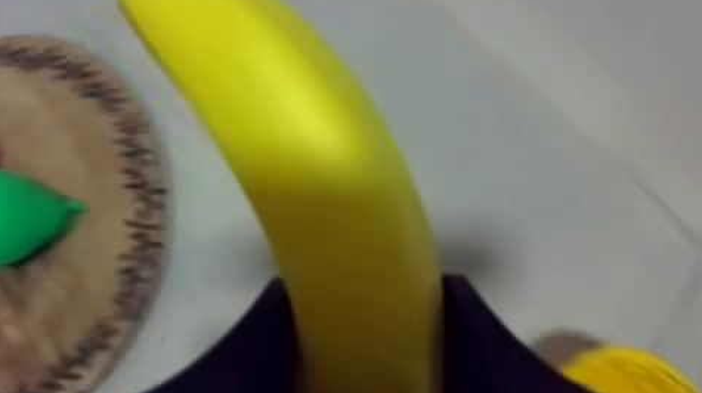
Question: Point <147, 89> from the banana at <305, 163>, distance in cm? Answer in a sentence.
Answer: That's roughly 33.4 centimeters.

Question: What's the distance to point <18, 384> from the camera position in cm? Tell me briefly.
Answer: Around 32.4 centimeters.

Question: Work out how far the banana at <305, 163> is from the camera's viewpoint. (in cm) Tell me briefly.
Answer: Roughly 10.3 centimeters.

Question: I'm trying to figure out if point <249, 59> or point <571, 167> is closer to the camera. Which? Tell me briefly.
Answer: Point <249, 59>, I think.

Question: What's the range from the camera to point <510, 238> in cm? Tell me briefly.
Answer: Approximately 39.2 centimeters.

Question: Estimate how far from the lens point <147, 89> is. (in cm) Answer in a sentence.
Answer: Point <147, 89> sits about 39.7 centimeters away.

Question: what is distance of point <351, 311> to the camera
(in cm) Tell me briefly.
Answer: Close to 11.3 centimeters.

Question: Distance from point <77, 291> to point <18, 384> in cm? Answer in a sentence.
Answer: I get 7.9 centimeters.

